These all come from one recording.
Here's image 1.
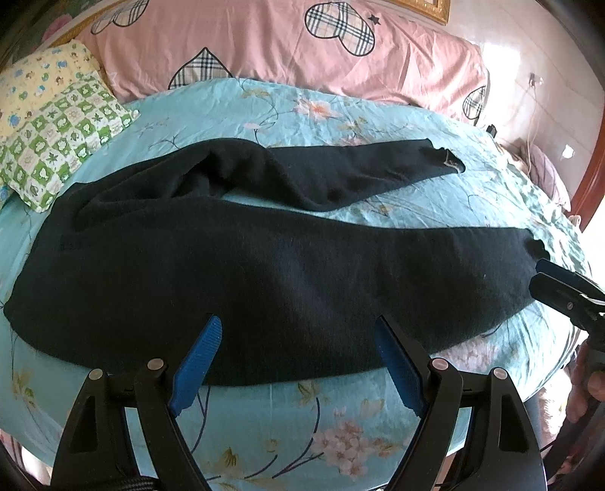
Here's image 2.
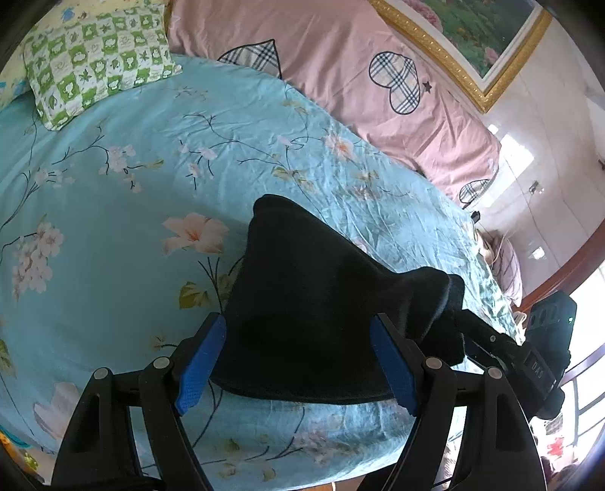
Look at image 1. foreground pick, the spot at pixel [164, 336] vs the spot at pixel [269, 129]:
the spot at pixel [164, 336]
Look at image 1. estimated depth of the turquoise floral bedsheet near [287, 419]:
4.7 inches
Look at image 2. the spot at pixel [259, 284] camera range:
6.0 inches
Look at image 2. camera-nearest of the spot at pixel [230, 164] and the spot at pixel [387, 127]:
the spot at pixel [230, 164]
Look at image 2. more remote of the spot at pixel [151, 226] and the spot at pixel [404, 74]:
the spot at pixel [404, 74]
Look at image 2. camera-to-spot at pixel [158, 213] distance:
8.0 inches
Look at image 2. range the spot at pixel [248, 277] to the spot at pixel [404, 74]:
27.5 inches
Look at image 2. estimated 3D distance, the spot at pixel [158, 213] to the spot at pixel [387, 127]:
25.6 inches
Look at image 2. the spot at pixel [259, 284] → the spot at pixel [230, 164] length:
8.4 inches
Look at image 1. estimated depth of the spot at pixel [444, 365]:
2.6 inches
